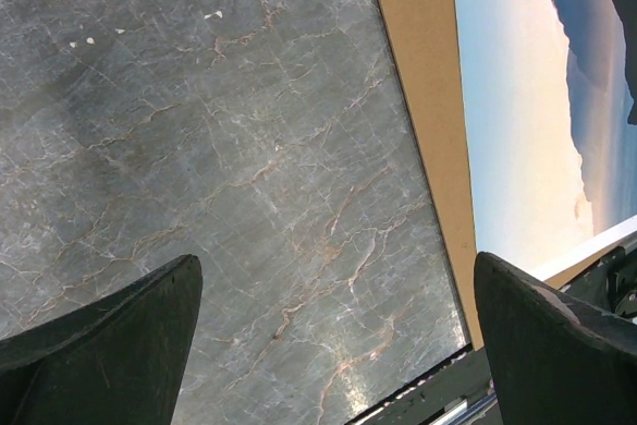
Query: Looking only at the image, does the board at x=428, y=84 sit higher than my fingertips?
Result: Yes.
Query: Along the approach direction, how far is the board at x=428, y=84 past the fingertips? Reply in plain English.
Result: In the pointing direction, the distance still to close between the jaws and the board at x=428, y=84 is 0.166 meters.
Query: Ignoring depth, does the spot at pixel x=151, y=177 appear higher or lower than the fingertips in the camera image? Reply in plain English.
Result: In the camera image, the spot at pixel x=151, y=177 appears higher than the fingertips.
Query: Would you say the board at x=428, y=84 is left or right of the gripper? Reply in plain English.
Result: Relative to my fingers, the board at x=428, y=84 is on my right.
